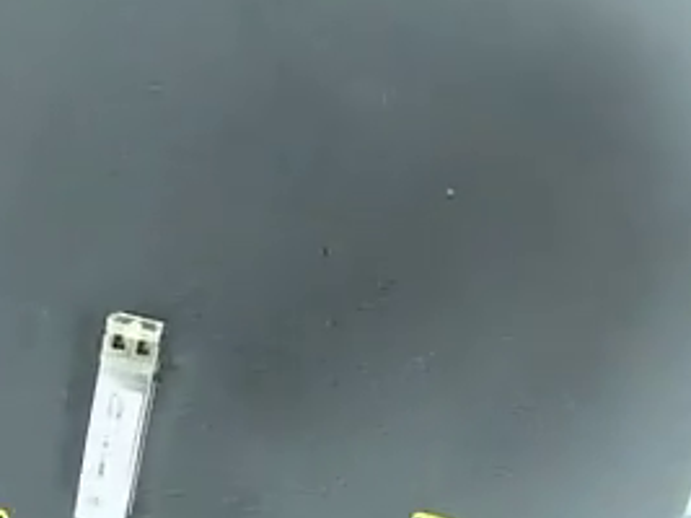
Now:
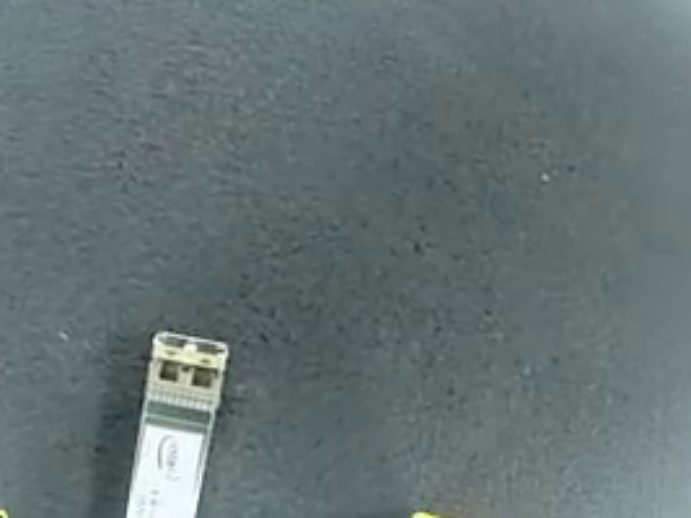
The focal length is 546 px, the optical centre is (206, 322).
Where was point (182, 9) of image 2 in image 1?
[157, 41]
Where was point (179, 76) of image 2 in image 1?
[150, 99]
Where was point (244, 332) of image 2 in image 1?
[182, 311]
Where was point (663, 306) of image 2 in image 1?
[597, 312]
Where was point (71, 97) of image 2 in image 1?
[62, 115]
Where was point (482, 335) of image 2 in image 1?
[402, 326]
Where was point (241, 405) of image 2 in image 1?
[178, 371]
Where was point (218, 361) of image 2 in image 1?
[155, 335]
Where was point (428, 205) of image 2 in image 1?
[356, 211]
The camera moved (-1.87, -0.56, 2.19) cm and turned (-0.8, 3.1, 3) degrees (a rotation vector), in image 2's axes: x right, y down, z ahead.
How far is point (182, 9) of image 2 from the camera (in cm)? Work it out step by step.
Same point in image 1: (157, 41)
Lens distortion: too large to triangulate
Depth ≈ 10.6 cm
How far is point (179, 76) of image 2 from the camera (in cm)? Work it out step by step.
Same point in image 1: (150, 99)
Lens distortion: too large to triangulate
Depth ≈ 10.7 cm
